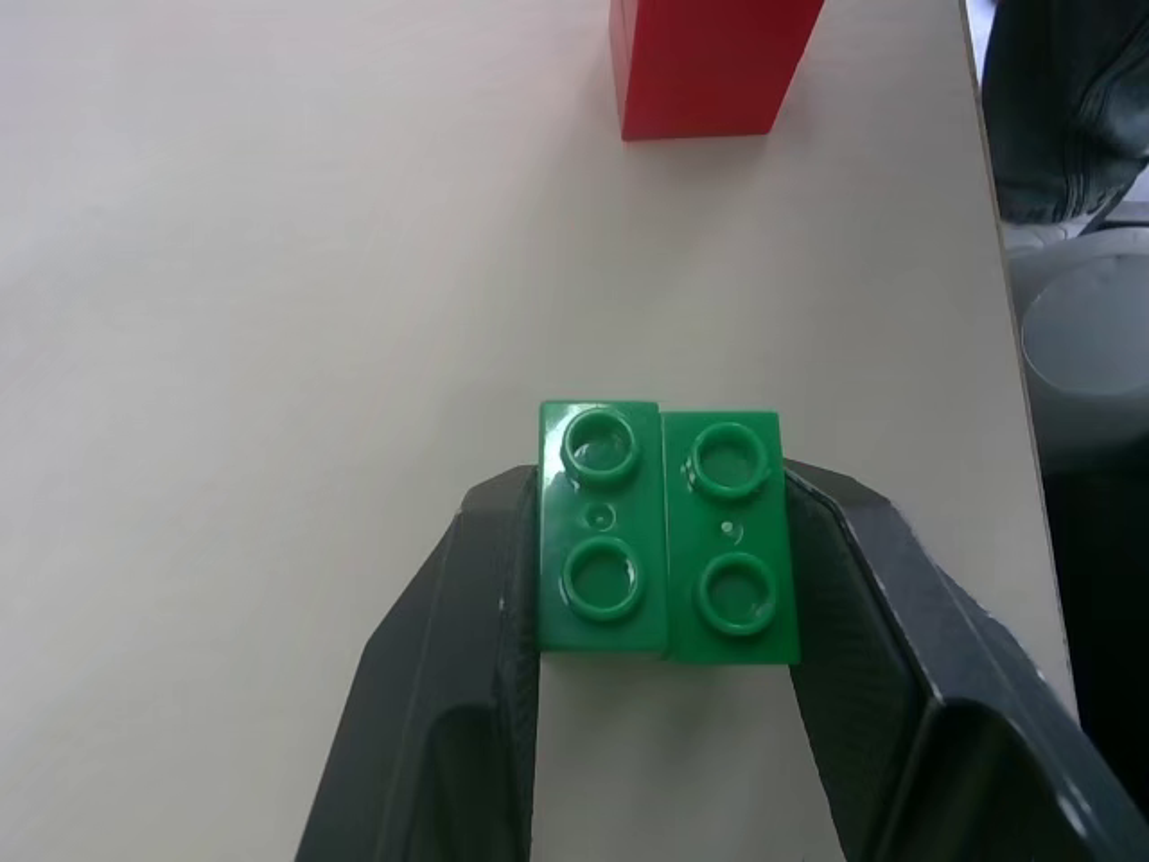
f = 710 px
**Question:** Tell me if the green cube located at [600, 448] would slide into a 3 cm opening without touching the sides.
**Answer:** Yes

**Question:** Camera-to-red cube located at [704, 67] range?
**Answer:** 12.2 cm

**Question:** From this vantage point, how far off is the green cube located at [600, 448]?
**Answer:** 9.3 cm

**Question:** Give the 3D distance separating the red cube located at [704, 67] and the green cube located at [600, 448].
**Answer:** 7.5 cm

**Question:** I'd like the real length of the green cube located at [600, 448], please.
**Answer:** 3.1 cm

